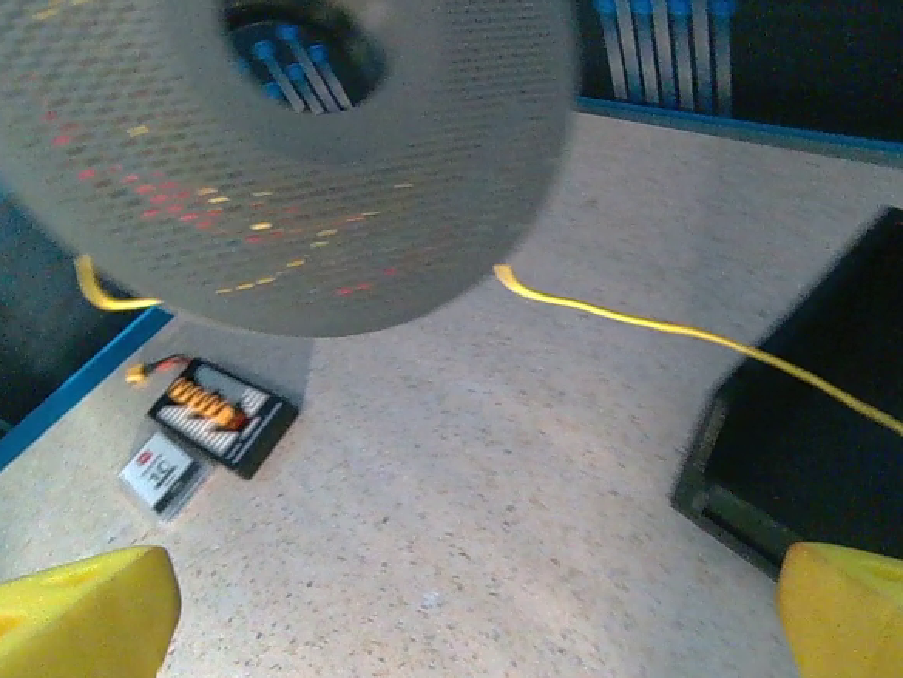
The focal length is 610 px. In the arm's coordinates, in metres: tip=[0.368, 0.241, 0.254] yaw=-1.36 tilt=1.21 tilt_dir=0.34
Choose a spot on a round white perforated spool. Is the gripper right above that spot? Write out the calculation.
Round white perforated spool: at (250, 213)
Going straight down, the gripper lands: below the image
Error right in the image ≈ -0.063 m
Error up in the image ≈ 0.109 m
Image right, in the arm's axes = (cos(yaw), sin(yaw)) = (cos(-1.36), sin(-1.36)) = (0.209, -0.978)
Image up, in the arm's axes = (-sin(yaw), cos(yaw)) = (0.978, 0.209)
Move = error right · image right + error up · image up = -0.063 · (0.209, -0.978) + 0.109 · (0.978, 0.209) = (0.093, 0.084) m
New position = tip + move = (0.368, 0.241) + (0.093, 0.084) = (0.461, 0.325) m
Distance to move = √(0.093² + 0.084²) = 0.125 m
Lined up (within 0.02 m)? 0.125 ≥ 0.02, so no
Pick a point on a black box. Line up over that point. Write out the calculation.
Black box: at (240, 447)
Going straight down, the gripper lands: below the image
Error right in the image ≈ -0.268 m
Error up in the image ≈ 0.216 m
Image right, in the arm's axes = (cos(yaw), sin(yaw)) = (cos(-1.36), sin(-1.36)) = (0.209, -0.978)
Image up, in the arm's axes = (-sin(yaw), cos(yaw)) = (0.978, 0.209)
Move = error right · image right + error up · image up = -0.268 · (0.209, -0.978) + 0.216 · (0.978, 0.209) = (0.155, 0.307) m
New position = tip + move = (0.368, 0.241) + (0.155, 0.307) = (0.523, 0.548) m
Distance to move = √(0.155² + 0.307²) = 0.344 m
Lined up before moving (within 0.02 m)? 0.344 ≥ 0.02, so no
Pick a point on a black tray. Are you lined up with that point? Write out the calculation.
Black tray: at (784, 468)
Going straight down, the gripper lands: below the image
Error right in the image ≈ 0.092 m
Error up in the image ≈ 0.130 m
Image right, in the arm's axes = (cos(yaw), sin(yaw)) = (cos(-1.36), sin(-1.36)) = (0.209, -0.978)
Image up, in the arm's axes = (-sin(yaw), cos(yaw)) = (0.978, 0.209)
Move = error right · image right + error up · image up = 0.092 · (0.209, -0.978) + 0.130 · (0.978, 0.209) = (0.146, -0.063) m
New position = tip + move = (0.368, 0.241) + (0.146, -0.063) = (0.514, 0.178) m
Distance to move = √(0.146² + (-0.063)²) = 0.159 m
Lined up (within 0.02 m)? 0.159 ≥ 0.02, so no
